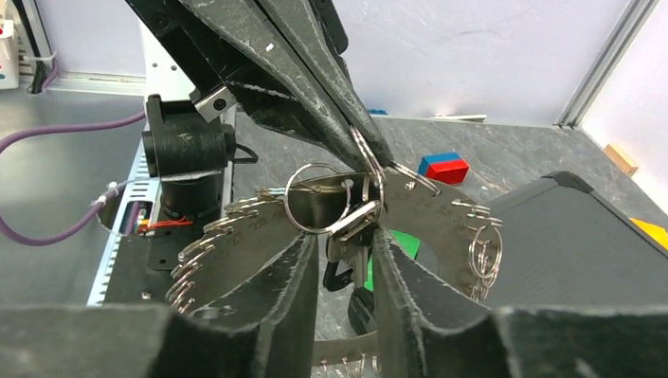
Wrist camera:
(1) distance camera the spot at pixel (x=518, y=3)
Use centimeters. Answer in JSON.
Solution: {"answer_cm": 71.0}
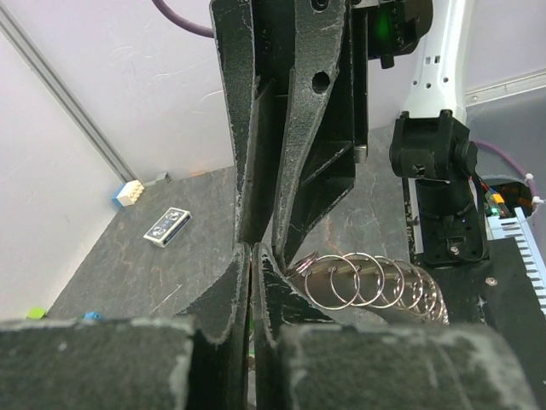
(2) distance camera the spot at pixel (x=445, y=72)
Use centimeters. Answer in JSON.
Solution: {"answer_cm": 41.5}
